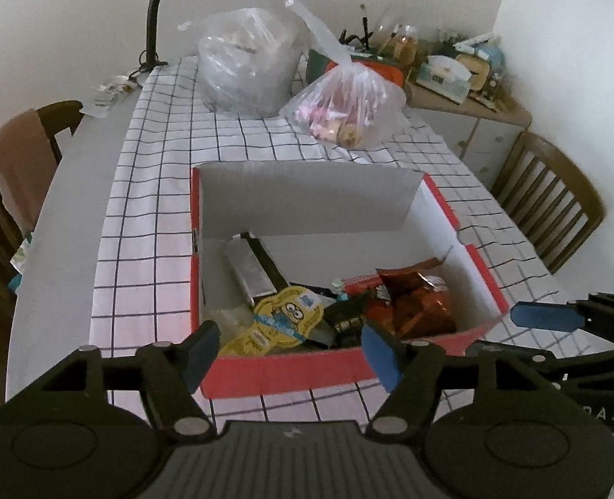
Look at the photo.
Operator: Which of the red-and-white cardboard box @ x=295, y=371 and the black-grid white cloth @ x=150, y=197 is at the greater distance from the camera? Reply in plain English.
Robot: The black-grid white cloth, by depth.
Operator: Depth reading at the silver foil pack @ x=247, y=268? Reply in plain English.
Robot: The camera is 35 cm from the silver foil pack @ x=247, y=268.
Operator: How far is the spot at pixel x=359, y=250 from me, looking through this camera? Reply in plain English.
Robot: The spot at pixel x=359, y=250 sits about 44 cm away.
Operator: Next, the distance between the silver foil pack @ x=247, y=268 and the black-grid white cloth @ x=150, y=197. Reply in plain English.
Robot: roughly 20 cm
